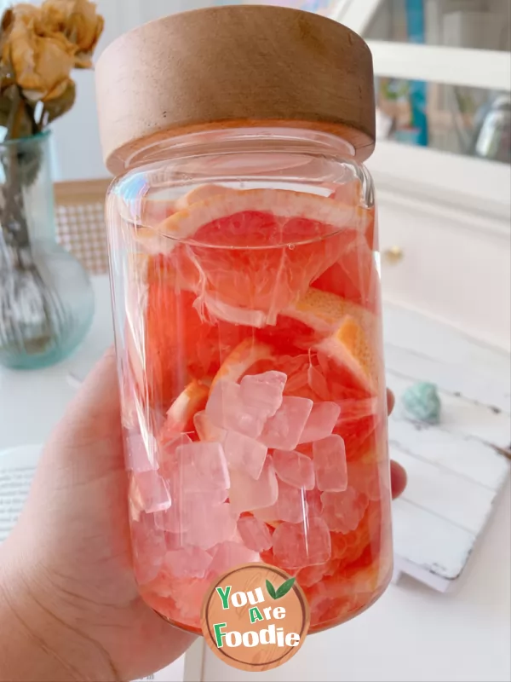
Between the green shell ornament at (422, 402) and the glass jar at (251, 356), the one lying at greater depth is the green shell ornament.
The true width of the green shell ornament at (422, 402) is 0.8 inches.
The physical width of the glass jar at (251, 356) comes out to 3.1 inches.
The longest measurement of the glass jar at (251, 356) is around 7.4 inches.
